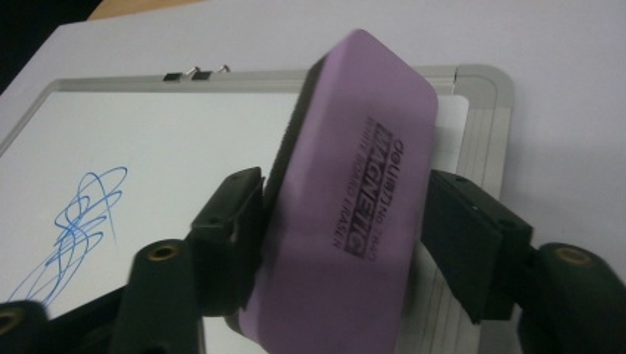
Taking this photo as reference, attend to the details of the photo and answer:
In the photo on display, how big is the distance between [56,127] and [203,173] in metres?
0.215

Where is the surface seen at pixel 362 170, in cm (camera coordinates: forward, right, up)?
(9.3, 1.4, 0.2)

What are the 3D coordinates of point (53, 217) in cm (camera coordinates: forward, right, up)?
(23.7, -19.2, -3.0)

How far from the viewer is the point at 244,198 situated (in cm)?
7.7

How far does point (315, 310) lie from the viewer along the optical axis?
80 millimetres

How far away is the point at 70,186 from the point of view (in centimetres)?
24.7

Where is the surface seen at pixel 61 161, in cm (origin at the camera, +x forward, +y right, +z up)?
(27.1, -21.4, 1.3)

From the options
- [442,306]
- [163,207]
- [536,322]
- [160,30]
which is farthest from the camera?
[160,30]

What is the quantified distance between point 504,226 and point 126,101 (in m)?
0.295

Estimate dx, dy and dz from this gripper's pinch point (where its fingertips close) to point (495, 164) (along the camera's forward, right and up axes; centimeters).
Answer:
(1.5, 6.4, 1.1)

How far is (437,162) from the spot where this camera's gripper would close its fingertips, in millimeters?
54

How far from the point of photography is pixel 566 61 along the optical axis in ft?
0.478

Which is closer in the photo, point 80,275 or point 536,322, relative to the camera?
point 536,322

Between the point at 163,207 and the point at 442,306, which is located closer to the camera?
the point at 442,306

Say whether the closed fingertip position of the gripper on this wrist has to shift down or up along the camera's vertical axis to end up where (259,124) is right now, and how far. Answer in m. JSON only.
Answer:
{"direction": "up", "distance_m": 0.038}

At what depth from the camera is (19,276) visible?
8.65 inches

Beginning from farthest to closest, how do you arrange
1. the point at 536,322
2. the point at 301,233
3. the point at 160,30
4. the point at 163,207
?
the point at 160,30 → the point at 163,207 → the point at 301,233 → the point at 536,322

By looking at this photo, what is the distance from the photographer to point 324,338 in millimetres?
80

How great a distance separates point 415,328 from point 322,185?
0.221ft

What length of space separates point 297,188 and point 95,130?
0.264 metres

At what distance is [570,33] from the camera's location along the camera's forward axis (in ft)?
0.496

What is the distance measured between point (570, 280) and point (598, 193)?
0.088 m

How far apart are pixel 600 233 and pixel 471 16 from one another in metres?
0.130

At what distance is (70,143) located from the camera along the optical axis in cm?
27.9

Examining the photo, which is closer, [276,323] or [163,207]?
[276,323]

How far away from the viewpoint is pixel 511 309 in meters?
0.070

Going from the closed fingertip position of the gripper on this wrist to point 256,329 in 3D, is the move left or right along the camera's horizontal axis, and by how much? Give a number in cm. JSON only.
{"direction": "left", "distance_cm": 2.2}
